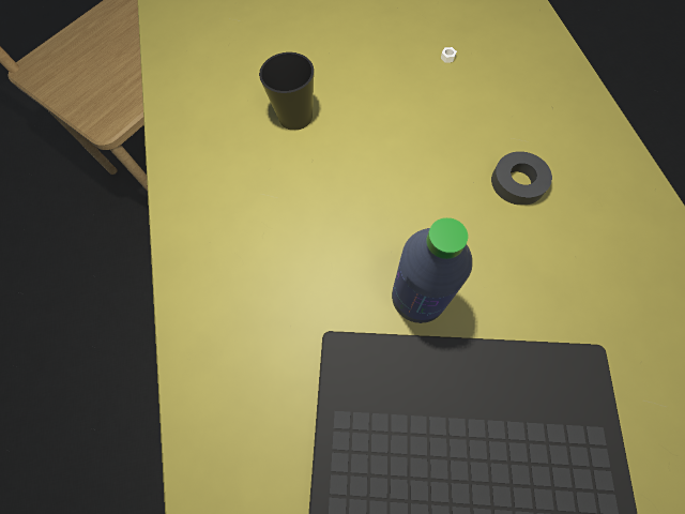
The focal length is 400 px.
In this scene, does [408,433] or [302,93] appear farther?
[302,93]

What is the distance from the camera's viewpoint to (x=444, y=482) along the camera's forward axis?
37.6cm

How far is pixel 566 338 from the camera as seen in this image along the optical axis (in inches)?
17.12

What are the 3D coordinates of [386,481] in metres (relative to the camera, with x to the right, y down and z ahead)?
(0.042, 0.213, 0.377)

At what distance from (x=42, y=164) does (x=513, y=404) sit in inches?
69.52

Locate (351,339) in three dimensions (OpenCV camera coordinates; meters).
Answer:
(0.010, 0.090, 0.431)

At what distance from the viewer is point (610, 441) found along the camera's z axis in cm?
38.4

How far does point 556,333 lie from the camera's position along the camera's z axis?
437 millimetres

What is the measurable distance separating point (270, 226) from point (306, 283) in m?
0.090

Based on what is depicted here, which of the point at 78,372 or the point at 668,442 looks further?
the point at 78,372

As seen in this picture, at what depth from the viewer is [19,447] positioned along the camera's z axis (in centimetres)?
111.5

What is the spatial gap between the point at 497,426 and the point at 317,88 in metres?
0.497

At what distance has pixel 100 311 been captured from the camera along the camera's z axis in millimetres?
1260

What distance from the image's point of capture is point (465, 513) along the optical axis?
36.5cm

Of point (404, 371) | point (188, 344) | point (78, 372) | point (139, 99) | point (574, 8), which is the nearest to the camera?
point (404, 371)

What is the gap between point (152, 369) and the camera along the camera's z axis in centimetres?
118.4

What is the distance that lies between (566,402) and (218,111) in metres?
0.567
